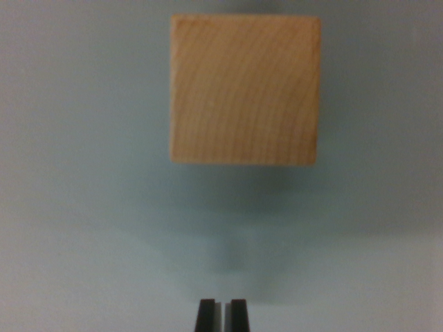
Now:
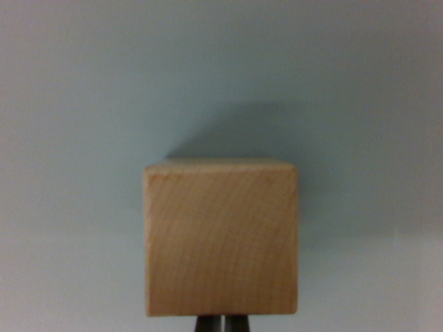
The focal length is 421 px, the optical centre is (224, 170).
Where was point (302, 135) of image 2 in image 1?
out of view
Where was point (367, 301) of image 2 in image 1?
[386, 108]
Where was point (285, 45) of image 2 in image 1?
out of view
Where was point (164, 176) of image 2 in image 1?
moved
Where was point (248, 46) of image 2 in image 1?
out of view
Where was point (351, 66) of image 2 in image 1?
out of view
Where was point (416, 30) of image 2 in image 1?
out of view
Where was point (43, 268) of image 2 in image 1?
[69, 64]
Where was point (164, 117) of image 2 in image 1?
out of view
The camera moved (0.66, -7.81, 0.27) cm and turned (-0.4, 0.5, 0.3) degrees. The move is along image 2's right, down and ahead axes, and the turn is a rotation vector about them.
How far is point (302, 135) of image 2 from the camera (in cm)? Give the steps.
Match in image 1: out of view, so can't triangulate
Depth by eye ≈ 16.0 cm
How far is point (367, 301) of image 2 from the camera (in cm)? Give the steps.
Match in image 1: (386, 108)
Lens distortion: small
With the camera's turn undone = (386, 108) rotated by (0.4, -0.5, -0.3) degrees = (382, 104)
Parallax in y = 104 - 301 = -197 px
Pixels from centre = 104 - 170 = -66 px
Depth = (focal length · move down - pixels from centre · move ahead) / parallax = (421 · (-7.81) - (-66) · 0.27) / (-197) = (-3288.01 - (-17.82)) / (-197) = -3270.19 / (-197) = 16.6 cm
